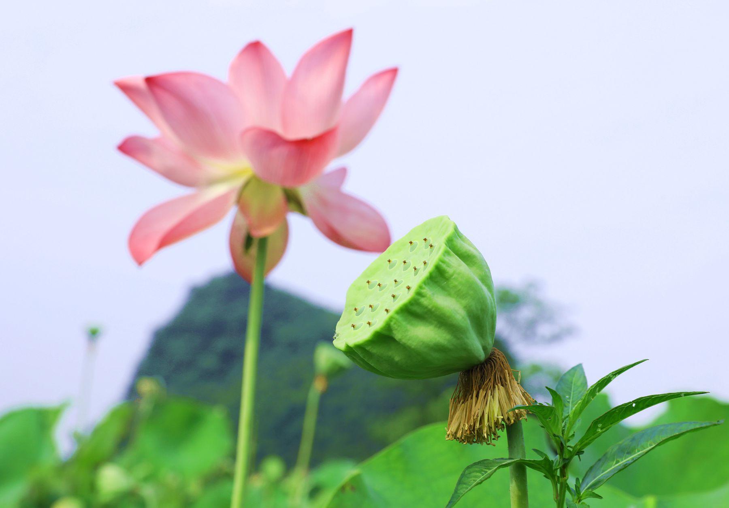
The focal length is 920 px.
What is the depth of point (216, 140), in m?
0.79
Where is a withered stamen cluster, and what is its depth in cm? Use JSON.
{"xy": [485, 402], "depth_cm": 45.9}
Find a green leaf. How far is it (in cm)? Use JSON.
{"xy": [636, 450], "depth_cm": 44.8}
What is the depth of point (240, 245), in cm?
84.2
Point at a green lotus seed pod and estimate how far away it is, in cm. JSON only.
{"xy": [421, 306], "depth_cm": 44.8}
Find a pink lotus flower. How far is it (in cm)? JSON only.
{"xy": [257, 150], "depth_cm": 75.9}
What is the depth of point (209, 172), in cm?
82.4
